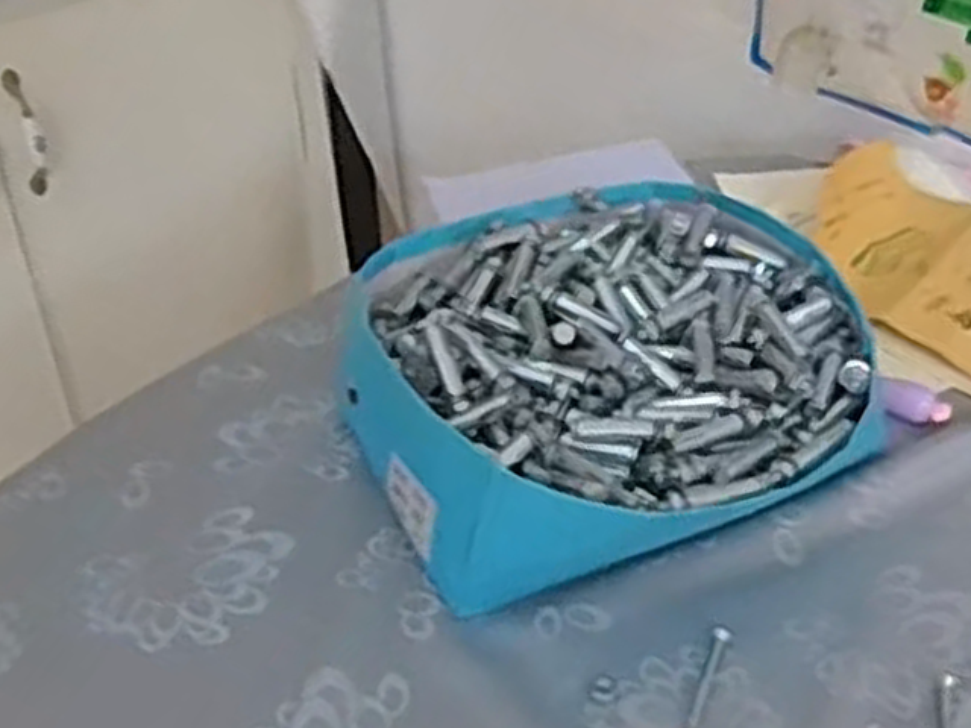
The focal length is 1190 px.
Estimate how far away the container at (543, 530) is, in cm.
69.6
